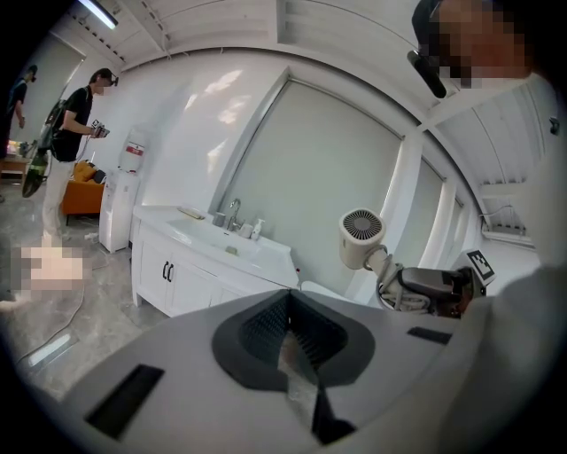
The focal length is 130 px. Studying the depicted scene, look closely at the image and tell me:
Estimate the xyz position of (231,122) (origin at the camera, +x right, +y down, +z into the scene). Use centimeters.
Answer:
(-49.0, -92.0, 98.4)

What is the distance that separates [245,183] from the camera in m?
1.185

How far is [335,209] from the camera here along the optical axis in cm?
124.5

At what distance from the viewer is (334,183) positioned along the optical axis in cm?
123.0

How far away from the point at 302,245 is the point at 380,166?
1.239 metres

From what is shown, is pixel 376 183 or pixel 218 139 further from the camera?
pixel 376 183

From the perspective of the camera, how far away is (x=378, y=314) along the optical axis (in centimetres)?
6.2

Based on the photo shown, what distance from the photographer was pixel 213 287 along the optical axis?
60.3cm

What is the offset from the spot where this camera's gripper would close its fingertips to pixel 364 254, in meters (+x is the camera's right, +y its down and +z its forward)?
(0.113, -0.008, 0.077)

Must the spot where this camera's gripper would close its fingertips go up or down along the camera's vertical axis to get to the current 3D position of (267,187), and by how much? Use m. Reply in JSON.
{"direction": "up", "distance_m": 0.397}

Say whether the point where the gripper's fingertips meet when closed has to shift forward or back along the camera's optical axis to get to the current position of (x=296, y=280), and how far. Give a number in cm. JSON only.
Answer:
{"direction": "forward", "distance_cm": 51.4}

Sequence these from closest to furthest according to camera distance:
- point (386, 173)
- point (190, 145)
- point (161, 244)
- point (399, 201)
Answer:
1. point (161, 244)
2. point (190, 145)
3. point (399, 201)
4. point (386, 173)

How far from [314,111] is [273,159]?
73.6cm

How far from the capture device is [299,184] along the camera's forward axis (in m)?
1.212

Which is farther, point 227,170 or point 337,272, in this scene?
point 337,272

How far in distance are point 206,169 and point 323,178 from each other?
1068 millimetres

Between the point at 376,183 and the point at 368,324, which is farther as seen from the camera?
the point at 376,183

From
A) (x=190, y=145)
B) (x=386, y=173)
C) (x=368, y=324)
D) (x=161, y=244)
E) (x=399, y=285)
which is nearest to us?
(x=368, y=324)

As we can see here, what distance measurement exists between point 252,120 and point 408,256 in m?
2.295

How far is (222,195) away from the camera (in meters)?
1.169

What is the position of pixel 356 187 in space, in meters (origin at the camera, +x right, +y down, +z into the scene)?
(0.718, -0.380, 1.245)

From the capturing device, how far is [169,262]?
582 mm

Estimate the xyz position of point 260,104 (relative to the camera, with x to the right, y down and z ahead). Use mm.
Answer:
(-244, -1132, 990)

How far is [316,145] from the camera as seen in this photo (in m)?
1.197

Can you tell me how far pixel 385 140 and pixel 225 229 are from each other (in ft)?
6.519

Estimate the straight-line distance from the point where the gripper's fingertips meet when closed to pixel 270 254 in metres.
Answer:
0.887

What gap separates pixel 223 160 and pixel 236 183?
249 millimetres
